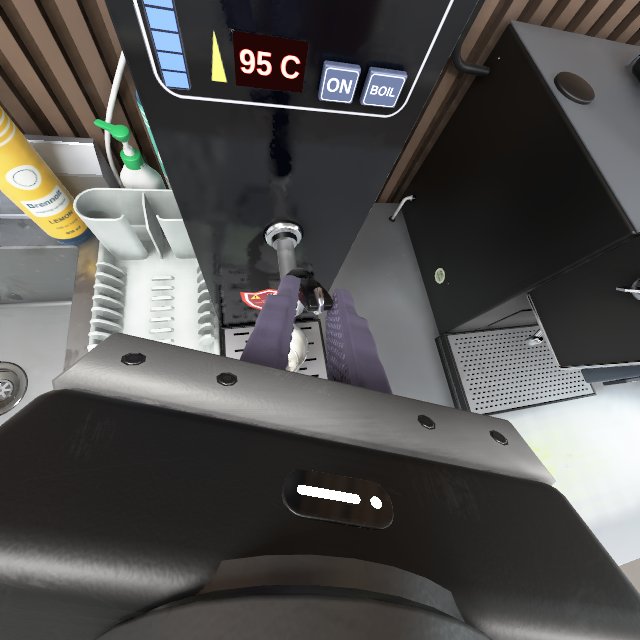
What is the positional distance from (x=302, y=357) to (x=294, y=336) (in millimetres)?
33

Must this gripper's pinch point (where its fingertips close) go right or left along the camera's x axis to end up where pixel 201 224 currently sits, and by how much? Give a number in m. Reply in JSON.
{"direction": "left", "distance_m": 0.094}

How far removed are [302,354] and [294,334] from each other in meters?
0.033

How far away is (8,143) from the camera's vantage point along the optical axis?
0.358 metres

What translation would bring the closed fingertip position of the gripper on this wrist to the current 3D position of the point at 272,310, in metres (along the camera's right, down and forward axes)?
(-0.017, 0.009, -0.058)

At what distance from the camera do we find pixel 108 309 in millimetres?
445

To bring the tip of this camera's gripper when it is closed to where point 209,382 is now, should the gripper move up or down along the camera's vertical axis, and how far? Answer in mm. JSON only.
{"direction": "down", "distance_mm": 27}

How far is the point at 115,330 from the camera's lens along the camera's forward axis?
0.467m

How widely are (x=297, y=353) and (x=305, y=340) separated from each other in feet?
0.300

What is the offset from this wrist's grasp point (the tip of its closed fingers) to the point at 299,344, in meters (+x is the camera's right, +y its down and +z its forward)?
(-0.026, 0.049, 0.242)

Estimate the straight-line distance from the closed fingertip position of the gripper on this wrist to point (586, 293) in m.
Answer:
0.340

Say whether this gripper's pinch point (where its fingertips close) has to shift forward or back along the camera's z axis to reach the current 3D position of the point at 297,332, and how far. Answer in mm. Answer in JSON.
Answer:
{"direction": "forward", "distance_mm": 212}

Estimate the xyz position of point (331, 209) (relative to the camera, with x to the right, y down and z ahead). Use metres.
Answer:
(0.010, -0.094, 0.246)

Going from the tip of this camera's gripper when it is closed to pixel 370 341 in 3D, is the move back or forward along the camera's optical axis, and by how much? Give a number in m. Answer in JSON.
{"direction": "back", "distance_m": 0.058}

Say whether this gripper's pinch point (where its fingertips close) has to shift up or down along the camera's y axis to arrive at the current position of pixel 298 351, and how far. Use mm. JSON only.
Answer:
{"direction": "down", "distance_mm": 63}

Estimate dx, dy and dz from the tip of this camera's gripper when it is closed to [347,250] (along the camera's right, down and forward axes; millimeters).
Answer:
(34, -62, 127)

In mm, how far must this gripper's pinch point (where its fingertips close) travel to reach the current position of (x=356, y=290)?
432

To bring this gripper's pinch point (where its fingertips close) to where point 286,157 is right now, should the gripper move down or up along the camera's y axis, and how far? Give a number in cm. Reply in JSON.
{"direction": "up", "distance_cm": 9.5}

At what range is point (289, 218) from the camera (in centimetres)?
24.9

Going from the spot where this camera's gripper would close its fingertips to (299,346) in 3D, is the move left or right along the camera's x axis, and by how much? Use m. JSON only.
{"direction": "left", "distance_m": 0.027}
